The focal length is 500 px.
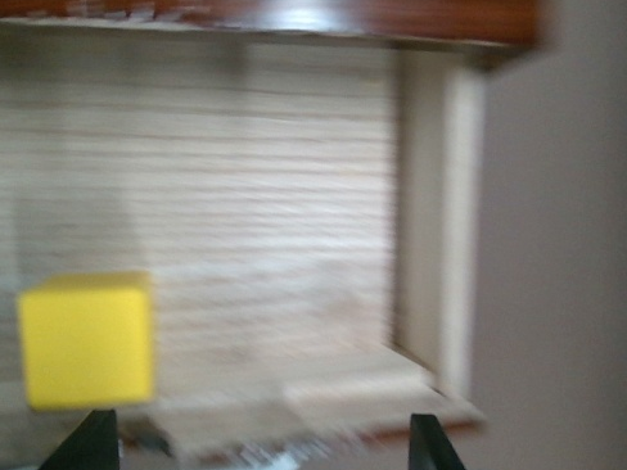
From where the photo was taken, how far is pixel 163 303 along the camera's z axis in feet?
0.84

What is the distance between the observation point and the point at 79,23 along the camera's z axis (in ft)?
0.52

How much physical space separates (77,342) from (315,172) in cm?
14.5

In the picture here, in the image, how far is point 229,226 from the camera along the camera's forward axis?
262mm

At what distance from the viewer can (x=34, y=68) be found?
23.0 centimetres

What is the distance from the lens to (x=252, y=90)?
0.847ft

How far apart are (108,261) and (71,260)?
0.69 inches

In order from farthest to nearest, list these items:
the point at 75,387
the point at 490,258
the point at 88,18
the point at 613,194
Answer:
the point at 613,194
the point at 490,258
the point at 75,387
the point at 88,18

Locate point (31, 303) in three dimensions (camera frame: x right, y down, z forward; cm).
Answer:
(-10.6, 2.6, 18.2)

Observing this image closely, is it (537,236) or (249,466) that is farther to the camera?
(537,236)

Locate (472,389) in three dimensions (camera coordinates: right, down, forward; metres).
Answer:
(0.143, 0.139, 0.447)

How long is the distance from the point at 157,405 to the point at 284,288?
8.8 centimetres

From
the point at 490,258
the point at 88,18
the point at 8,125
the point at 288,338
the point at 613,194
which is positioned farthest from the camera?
the point at 613,194

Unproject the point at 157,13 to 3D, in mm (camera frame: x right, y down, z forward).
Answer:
(-52, -73, 164)

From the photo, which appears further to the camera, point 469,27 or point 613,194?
point 613,194

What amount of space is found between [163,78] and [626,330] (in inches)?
19.03

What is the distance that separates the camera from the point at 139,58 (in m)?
0.24

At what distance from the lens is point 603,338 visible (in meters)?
0.48

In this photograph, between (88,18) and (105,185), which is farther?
(105,185)

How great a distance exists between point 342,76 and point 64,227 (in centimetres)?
16.3

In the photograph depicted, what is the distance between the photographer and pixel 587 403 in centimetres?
48.1

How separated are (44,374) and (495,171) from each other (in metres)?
0.39

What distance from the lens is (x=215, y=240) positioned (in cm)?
26.0
